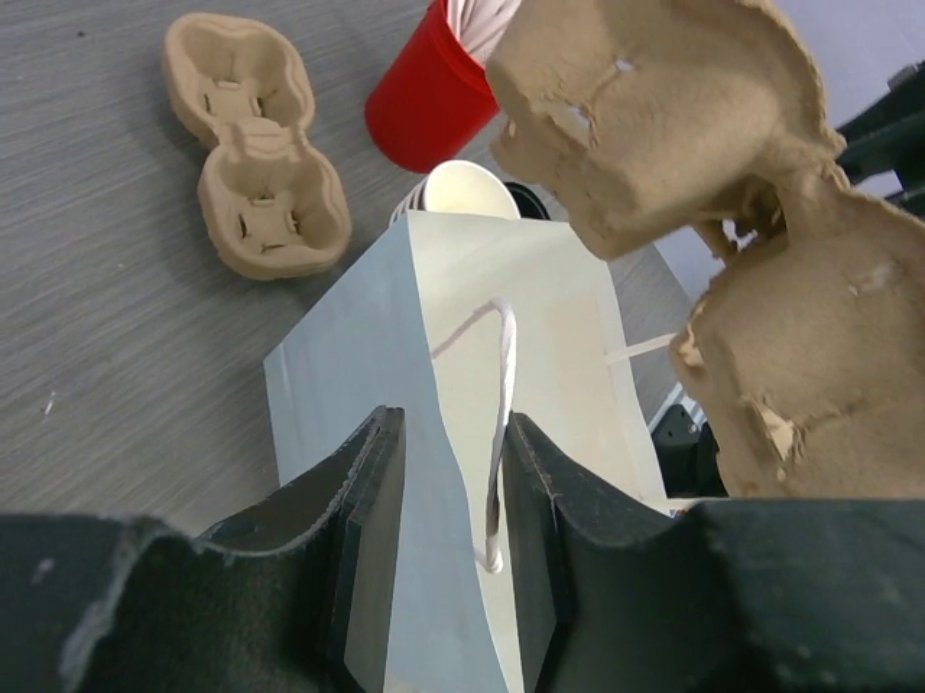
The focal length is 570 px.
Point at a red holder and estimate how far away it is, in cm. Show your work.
Location: (431, 101)
Endpoints: (396, 58), (473, 135)
Span in the image = √((473 - 396)² + (135 - 58)²) = 109 px
Real span ≈ 9.7 cm
Depth = focal length × real span / span in the image = 570 × 9.7 / 109 = 50.7 cm
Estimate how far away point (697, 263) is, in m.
0.79
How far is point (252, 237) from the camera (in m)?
0.45
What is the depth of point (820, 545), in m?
0.03
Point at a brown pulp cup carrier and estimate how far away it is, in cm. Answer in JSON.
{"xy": [270, 194], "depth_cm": 46.6}
